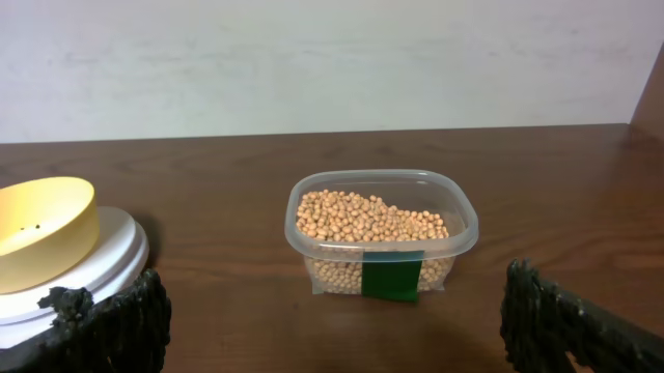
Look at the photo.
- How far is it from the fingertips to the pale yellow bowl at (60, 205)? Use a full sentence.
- The distance separating the pale yellow bowl at (60, 205) from the fingertips is 34.5 cm.
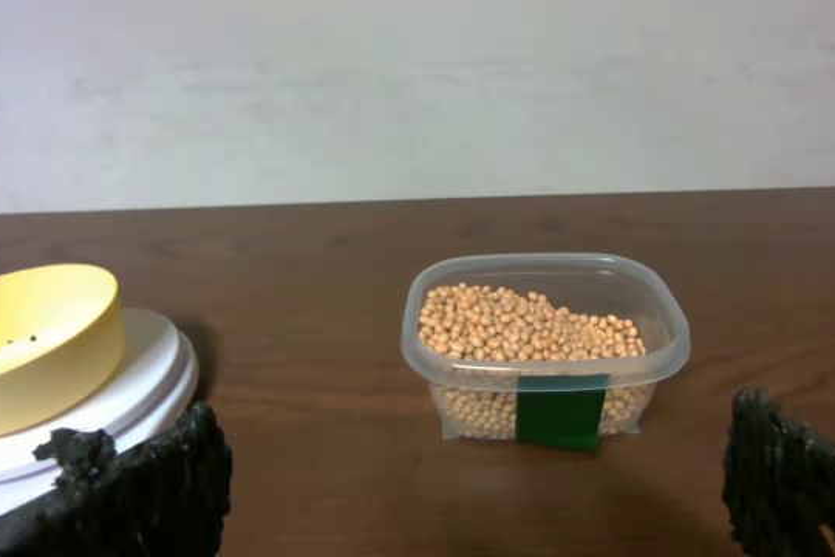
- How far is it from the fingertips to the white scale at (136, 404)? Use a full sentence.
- The distance separating the white scale at (136, 404) from the fingertips is 26.9 cm.
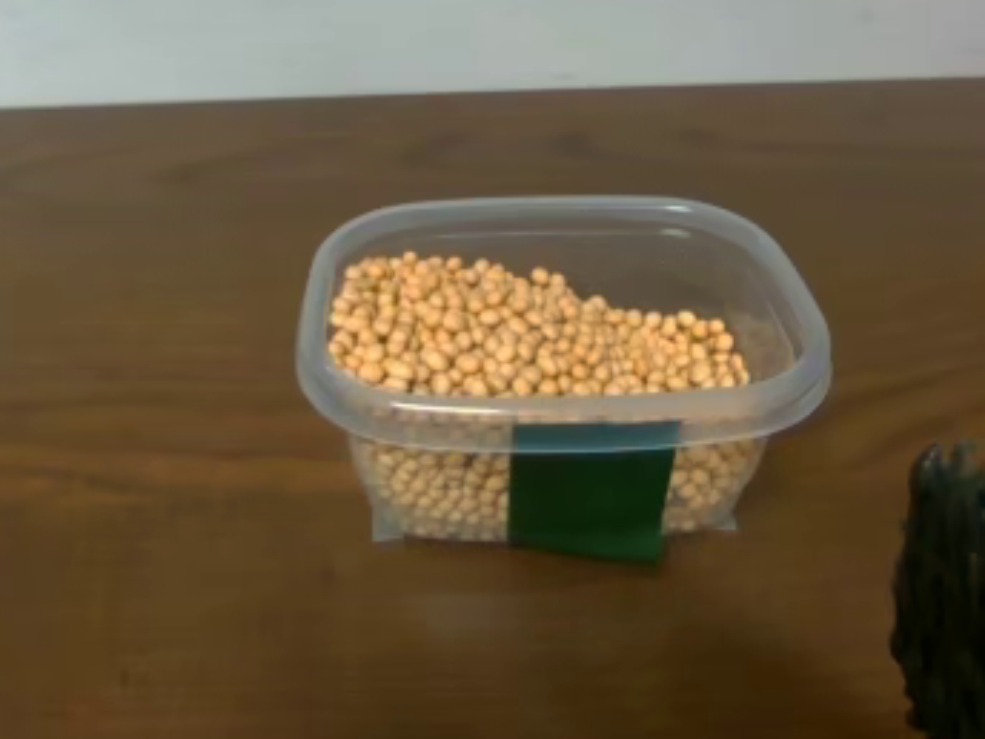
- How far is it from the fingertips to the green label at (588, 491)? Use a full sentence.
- The distance separating the green label at (588, 491) from the fingertips is 18.2 cm.
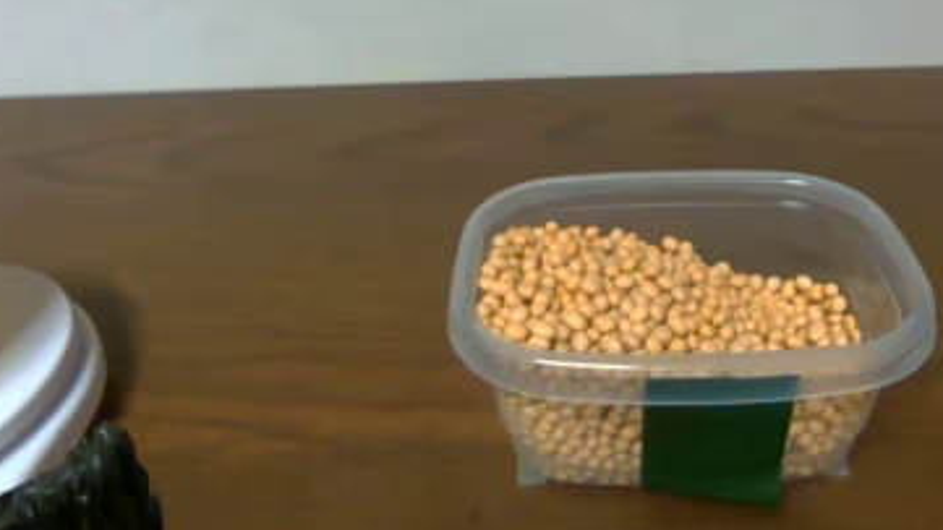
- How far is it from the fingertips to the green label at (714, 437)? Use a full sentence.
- The distance separating the green label at (714, 437) from the fingertips is 18.2 cm.
